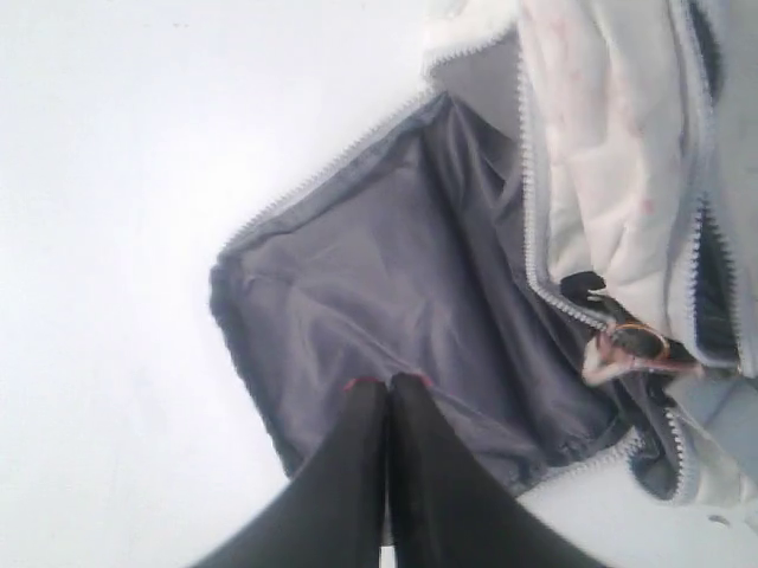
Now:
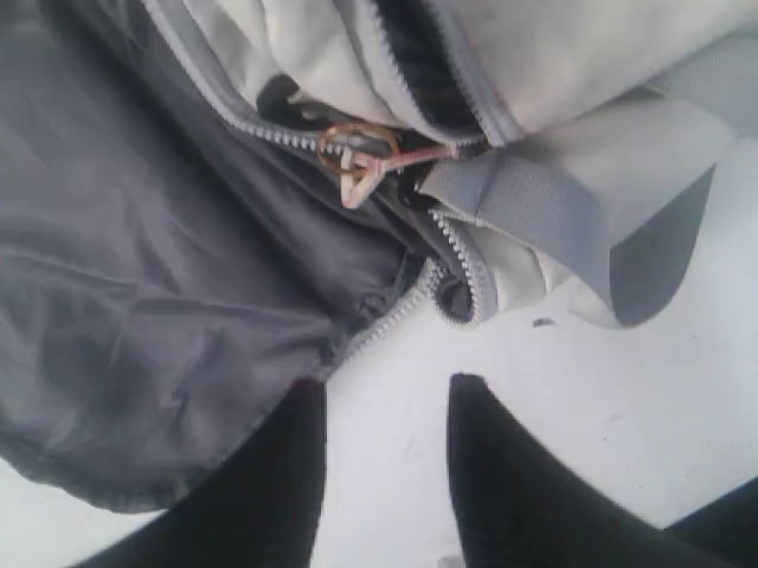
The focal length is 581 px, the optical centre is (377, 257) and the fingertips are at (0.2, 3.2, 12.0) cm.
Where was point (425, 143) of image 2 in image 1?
[686, 357]
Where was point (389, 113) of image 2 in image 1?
[667, 327]
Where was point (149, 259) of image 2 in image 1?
[426, 352]
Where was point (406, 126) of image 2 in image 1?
[676, 339]
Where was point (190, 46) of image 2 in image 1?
[537, 237]
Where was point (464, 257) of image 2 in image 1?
[682, 450]
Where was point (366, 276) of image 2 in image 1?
[576, 422]
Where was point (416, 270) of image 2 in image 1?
[620, 433]
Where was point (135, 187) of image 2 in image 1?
[435, 300]
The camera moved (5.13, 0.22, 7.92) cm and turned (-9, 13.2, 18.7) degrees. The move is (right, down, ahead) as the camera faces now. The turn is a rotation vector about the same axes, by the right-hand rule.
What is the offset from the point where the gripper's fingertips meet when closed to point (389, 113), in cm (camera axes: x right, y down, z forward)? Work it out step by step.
In image 1: (667, 327)
Lens distortion: small
With the camera's turn undone = (667, 327) rotated by (9, -13.2, -18.7) degrees = (510, 166)
Disparity in x = 510 - 389 = 121 px
Pixels from centre = 510 - 377 = 133 px
Depth = (focal length * move right - pixels from centre * move ahead) / disparity = (581 * 5.13 - 133 * 7.92) / 121 = (2980.53 - 1053.36) / 121 = 1927.17 / 121 = 15.9 cm
Right of the camera = (x - centre x) * depth / focal length = (389 - 377) * 15.9 / 581 = 0.3 cm
Down from the camera = (y - centre y) * depth / focal length = (113 - 257) * 15.9 / 581 = -3.9 cm
Offset = (right, down, depth) - fingertips = (0.3, -3.9, 15.9) - (0.2, 3.2, 12.0) = (0.1, -7.1, 3.9) cm
Would the fingertips close on that exact spot? no
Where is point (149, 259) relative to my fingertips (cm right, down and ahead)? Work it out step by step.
In image 1: (426, 352)
Lens distortion: small
With the camera's turn undone = (426, 352) rotated by (9, -13.2, -18.7) degrees = (307, 262)
Disparity in x = 307 - 149 = 158 px
Pixels from centre = 307 - 377 = -70 px
Depth = (focal length * move right - pixels from centre * move ahead) / disparity = (581 * 5.13 - (-70) * 7.92) / 158 = (2980.53 - (-554.4)) / 158 = 3534.93 / 158 = 22.4 cm
Right of the camera = (x - centre x) * depth / focal length = (149 - 377) * 22.4 / 581 = -8.8 cm
Down from the camera = (y - centre y) * depth / focal length = (259 - 257) * 22.4 / 581 = 0.1 cm
Offset = (right, down, depth) - fingertips = (-8.8, 0.1, 22.4) - (0.2, 3.2, 12.0) = (-9.0, -3.1, 10.4) cm
Would the fingertips close on that exact spot? no
